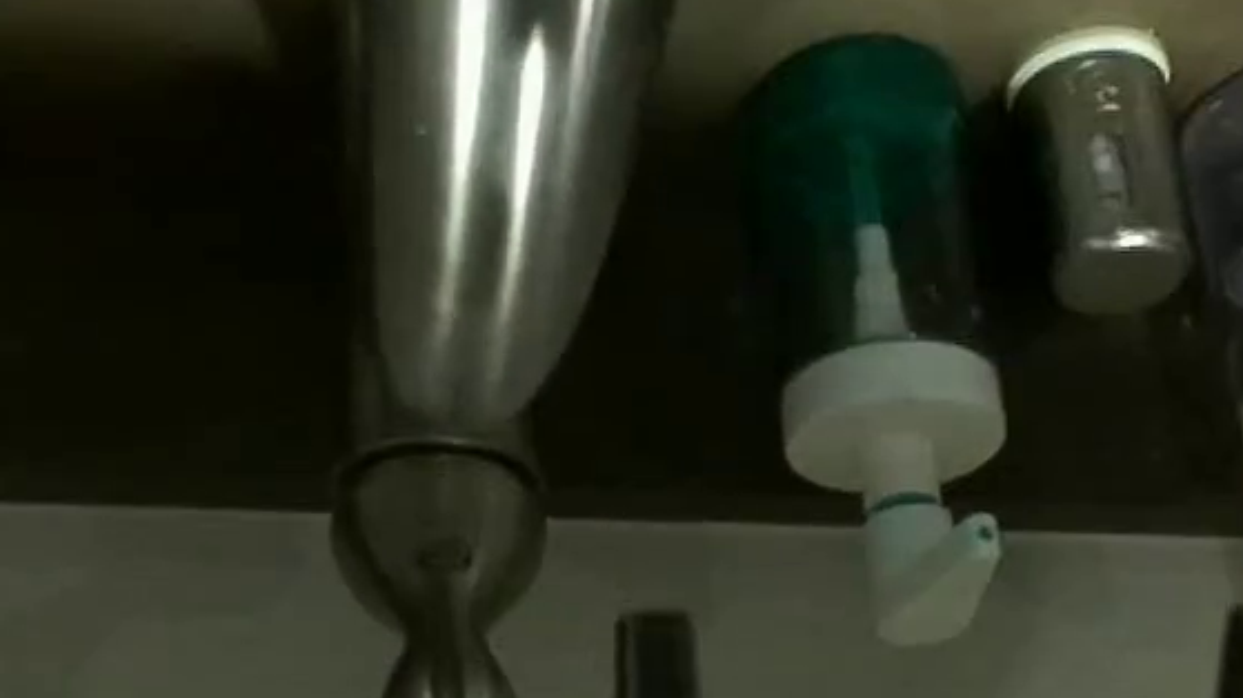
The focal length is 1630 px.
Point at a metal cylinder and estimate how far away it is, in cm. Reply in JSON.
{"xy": [1110, 183], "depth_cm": 44.8}
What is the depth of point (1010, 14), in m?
0.458
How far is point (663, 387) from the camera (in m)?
0.508
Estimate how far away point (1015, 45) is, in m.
0.469
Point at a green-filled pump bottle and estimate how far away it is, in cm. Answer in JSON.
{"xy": [854, 136], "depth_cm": 46.3}
